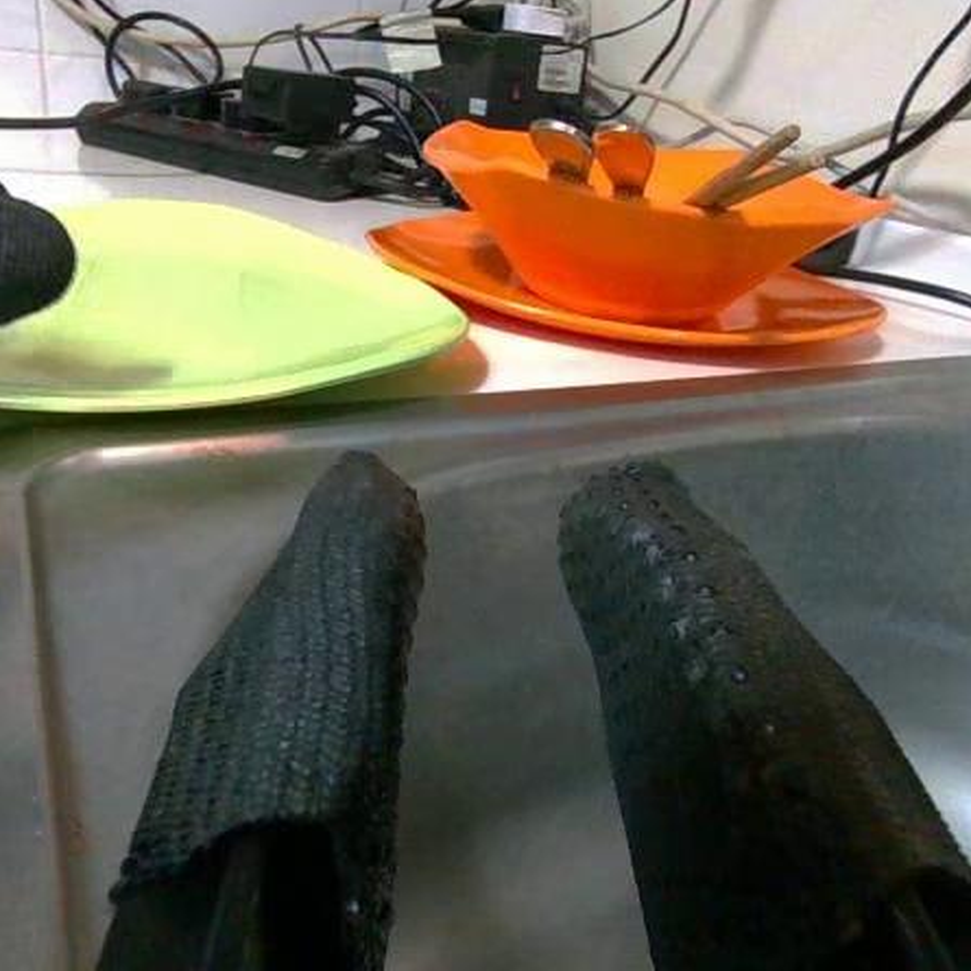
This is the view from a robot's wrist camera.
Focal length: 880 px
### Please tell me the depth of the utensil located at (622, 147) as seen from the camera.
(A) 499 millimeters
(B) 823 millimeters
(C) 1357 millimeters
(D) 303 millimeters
(D) 303 millimeters

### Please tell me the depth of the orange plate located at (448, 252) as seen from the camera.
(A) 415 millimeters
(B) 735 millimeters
(A) 415 millimeters

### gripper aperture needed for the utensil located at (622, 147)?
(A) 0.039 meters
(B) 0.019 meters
(B) 0.019 meters

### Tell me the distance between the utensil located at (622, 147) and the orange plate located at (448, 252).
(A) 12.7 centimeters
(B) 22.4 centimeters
(A) 12.7 centimeters

